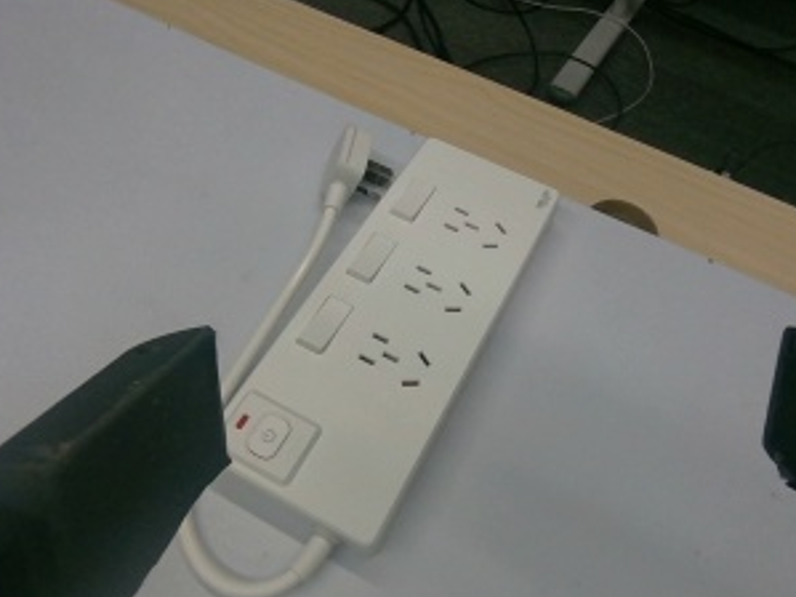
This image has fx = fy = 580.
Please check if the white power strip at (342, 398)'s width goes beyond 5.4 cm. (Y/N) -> Y
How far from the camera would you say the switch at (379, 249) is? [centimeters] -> Roughly 29.9 cm
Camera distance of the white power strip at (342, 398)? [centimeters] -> Roughly 25.8 cm
